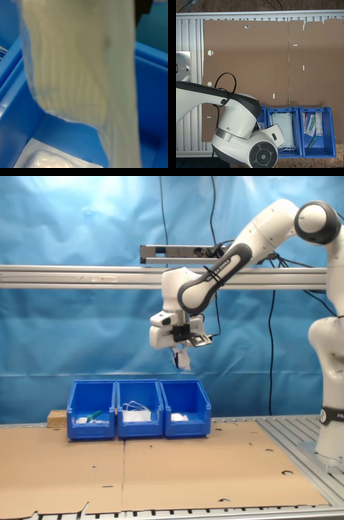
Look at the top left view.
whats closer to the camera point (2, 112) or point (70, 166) Point (2, 112)
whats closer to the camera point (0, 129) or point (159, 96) Point (0, 129)
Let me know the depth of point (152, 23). Approximately 28.3 cm
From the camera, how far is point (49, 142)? Approximately 31.1 cm
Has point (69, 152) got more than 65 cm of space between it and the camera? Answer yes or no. No
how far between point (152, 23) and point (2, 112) Approximately 16.6 cm
